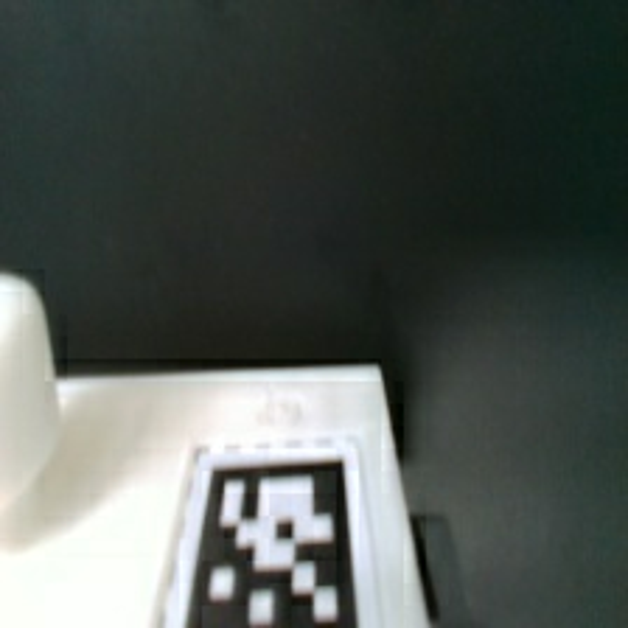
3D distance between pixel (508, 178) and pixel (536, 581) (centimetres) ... 5
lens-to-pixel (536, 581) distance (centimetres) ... 10
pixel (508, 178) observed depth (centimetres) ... 8
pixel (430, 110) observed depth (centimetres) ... 8
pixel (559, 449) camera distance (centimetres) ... 9
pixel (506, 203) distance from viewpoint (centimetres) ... 8
